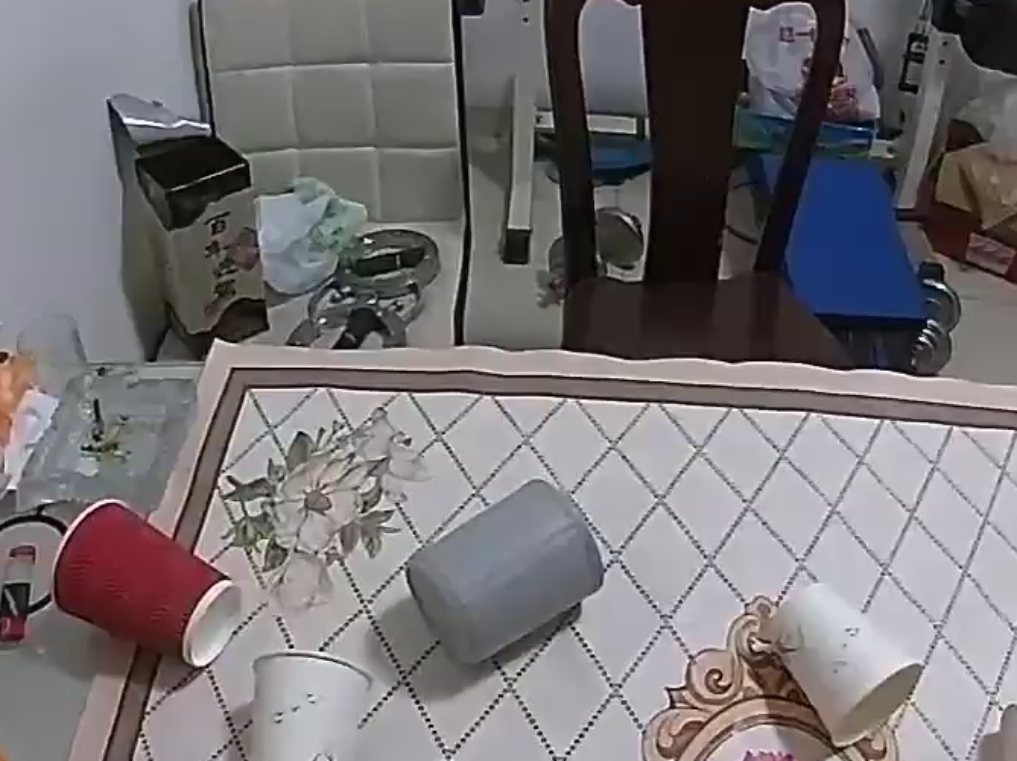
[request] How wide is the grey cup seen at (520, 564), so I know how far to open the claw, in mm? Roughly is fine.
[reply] 78 millimetres
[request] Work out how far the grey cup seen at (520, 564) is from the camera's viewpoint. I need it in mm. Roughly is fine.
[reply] 558 millimetres
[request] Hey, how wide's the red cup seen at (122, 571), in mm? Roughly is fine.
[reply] 73 millimetres
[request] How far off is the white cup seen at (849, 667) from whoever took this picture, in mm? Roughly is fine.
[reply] 506 millimetres
